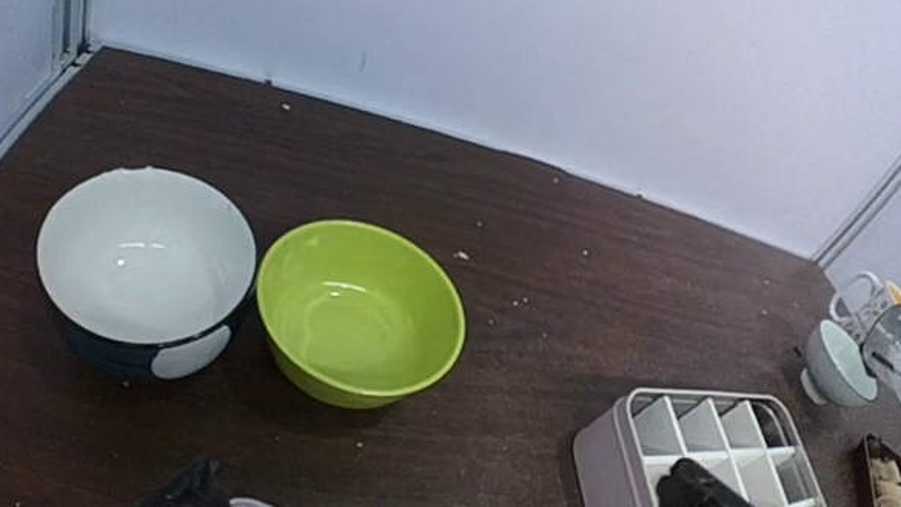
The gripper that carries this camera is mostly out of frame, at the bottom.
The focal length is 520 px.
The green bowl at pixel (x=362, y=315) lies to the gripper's left.
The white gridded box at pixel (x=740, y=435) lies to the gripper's right.
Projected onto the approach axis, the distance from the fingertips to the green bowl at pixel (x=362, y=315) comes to 0.194m.
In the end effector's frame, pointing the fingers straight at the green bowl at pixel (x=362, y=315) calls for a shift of 0.050m to the left and 0.088m down.
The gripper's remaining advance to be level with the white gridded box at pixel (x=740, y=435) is 0.163m.
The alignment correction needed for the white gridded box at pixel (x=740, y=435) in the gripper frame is 0.215m to the right and 0.181m down.
